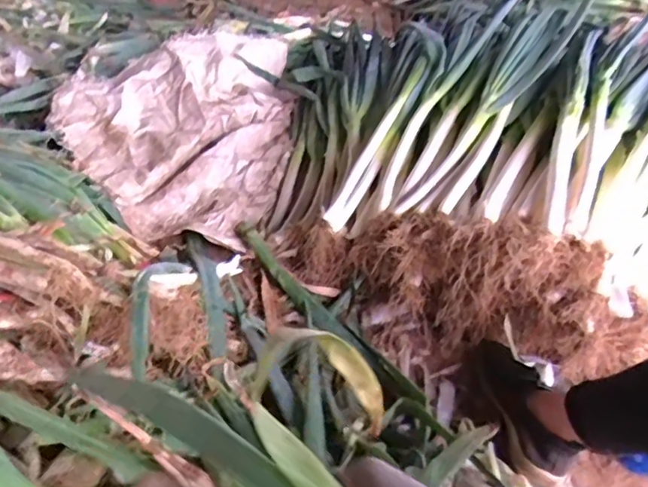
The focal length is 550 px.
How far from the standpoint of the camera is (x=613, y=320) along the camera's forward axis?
2.635ft

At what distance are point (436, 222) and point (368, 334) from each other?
8.93 inches

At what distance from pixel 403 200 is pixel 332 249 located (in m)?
0.16

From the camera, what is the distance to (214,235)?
1.10m

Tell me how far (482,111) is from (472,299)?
407 millimetres

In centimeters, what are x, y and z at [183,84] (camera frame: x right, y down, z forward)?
(-35.9, -40.6, 139.7)

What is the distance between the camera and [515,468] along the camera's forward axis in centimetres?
78.3

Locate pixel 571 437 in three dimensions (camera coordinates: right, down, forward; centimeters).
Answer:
(33.6, 26.3, 74.2)

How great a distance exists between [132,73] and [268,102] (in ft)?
1.16

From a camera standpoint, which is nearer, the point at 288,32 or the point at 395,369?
the point at 395,369

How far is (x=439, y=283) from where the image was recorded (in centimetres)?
95.6

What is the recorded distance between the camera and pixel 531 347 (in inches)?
36.01

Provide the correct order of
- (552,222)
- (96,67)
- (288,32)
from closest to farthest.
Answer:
(552,222) → (96,67) → (288,32)

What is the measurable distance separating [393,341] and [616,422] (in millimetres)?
392

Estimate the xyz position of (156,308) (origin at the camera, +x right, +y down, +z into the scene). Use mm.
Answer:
(-213, 83, 695)

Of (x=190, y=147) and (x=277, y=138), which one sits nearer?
(x=190, y=147)

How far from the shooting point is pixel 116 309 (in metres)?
0.68

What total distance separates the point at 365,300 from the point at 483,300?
23.8 centimetres

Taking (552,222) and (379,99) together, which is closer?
(552,222)

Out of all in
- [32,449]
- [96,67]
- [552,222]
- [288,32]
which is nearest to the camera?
[32,449]

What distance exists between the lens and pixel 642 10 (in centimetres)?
185.6

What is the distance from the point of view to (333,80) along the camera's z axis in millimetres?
1419

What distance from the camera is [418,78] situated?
1248mm
